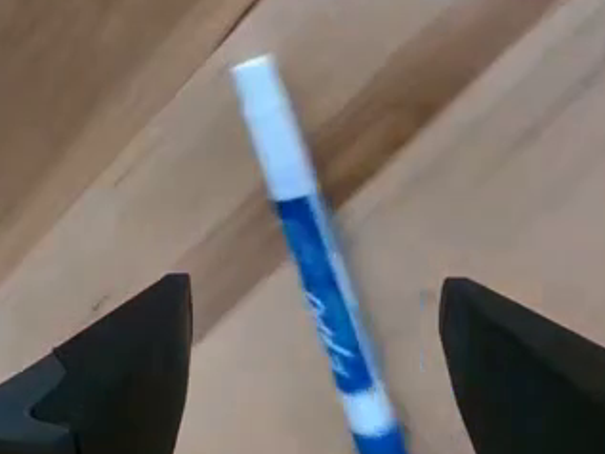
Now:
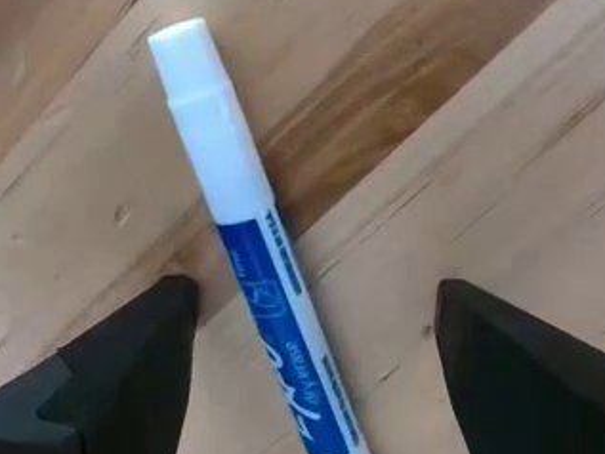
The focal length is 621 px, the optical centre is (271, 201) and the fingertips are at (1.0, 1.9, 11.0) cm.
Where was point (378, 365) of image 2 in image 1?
[393, 314]
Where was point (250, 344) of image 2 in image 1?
[298, 292]
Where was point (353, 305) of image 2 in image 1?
[377, 264]
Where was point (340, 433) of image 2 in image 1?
[367, 372]
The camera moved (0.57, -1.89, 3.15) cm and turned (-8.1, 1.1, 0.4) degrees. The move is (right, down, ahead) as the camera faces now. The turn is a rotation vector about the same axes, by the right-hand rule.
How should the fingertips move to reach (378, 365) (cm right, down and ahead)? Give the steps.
Same point in image 1: (393, 314)
Lens distortion: small
Without the rotation = (393, 314) rotated by (8.1, -1.1, -0.4) degrees = (379, 224)
Shift in y = 224 - 365 = -141 px
Pixels from centre = 224 - 201 = 23 px
Depth = (focal length * move down - pixels from centre * move ahead) / shift = (621 * (-1.89) - 23 * 3.15) / (-141) = (-1173.69 - 72.45) / (-141) = -1246.14 / (-141) = 8.8 cm
Right of the camera = (x - centre x) * depth / focal length = (378 - 271) * 8.8 / 621 = 1.5 cm
Down from the camera = (y - centre y) * depth / focal length = (365 - 201) * 8.8 / 621 = 2.3 cm
Offset = (right, down, depth) - fingertips = (1.5, 2.3, 8.8) - (1.0, 1.9, 11.0) = (0.5, 0.4, -2.2) cm
Would the fingertips close on that exact spot? yes
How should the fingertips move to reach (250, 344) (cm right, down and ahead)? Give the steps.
Same point in image 1: (298, 292)
Lens distortion: small
Without the rotation = (298, 292) rotated by (8.1, -1.1, -0.4) degrees = (286, 203)
Shift in y = 203 - 344 = -141 px
Pixels from centre = 203 - 201 = 2 px
Depth = (focal length * move down - pixels from centre * move ahead) / shift = (621 * (-1.89) - 2 * 3.15) / (-141) = (-1173.69 - 6.3) / (-141) = -1179.99 / (-141) = 8.4 cm
Right of the camera = (x - centre x) * depth / focal length = (250 - 271) * 8.4 / 621 = -0.3 cm
Down from the camera = (y - centre y) * depth / focal length = (344 - 201) * 8.4 / 621 = 1.9 cm
Offset = (right, down, depth) - fingertips = (-0.3, 1.9, 8.4) - (1.0, 1.9, 11.0) = (-1.3, 0.0, -2.6) cm
Would the fingertips close on that exact spot? yes
